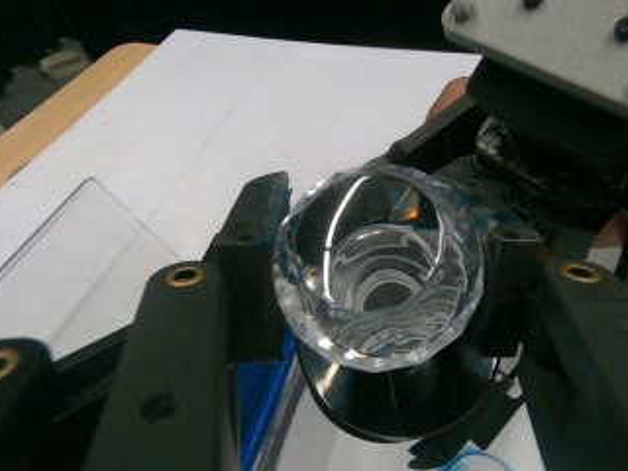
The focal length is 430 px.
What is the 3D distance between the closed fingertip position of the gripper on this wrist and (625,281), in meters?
0.078

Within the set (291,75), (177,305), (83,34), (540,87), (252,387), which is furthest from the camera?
(83,34)

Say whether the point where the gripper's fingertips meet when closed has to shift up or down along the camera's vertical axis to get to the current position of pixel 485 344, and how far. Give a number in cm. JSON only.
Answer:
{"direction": "down", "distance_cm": 2.8}

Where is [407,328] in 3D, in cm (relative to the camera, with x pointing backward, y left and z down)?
(-7.9, -1.8, 1.7)

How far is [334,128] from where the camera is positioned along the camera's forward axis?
0.384m

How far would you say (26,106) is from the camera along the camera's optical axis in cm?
177.9

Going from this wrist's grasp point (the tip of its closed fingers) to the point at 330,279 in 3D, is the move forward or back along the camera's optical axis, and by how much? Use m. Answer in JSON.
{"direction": "back", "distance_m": 0.021}

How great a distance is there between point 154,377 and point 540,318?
66 millimetres

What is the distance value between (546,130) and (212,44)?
490 mm

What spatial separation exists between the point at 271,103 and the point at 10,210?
0.241m

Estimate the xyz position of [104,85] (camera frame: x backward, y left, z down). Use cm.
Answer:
(-50.2, 23.8, -17.2)

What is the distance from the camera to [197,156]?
0.379m

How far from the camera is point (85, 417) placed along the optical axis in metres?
0.068

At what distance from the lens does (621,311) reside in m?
0.064

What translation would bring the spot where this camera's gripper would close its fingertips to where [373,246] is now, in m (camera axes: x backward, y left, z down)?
(0.020, -0.001, 0.007)

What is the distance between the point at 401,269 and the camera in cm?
8.6

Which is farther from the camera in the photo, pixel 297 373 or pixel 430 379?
pixel 297 373

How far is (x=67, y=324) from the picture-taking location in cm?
27.9

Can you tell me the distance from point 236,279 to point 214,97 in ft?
1.292

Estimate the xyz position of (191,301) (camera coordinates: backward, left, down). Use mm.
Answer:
(-73, 20, 11)

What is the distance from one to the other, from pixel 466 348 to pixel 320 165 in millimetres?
276

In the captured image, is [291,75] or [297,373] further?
[291,75]

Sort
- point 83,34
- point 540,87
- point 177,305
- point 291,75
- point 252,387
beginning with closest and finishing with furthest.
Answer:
point 177,305, point 540,87, point 252,387, point 291,75, point 83,34

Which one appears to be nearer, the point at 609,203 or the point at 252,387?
the point at 609,203

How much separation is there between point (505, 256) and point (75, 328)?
279 mm

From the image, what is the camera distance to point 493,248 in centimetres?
8.1

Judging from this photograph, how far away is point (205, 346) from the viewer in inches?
2.48
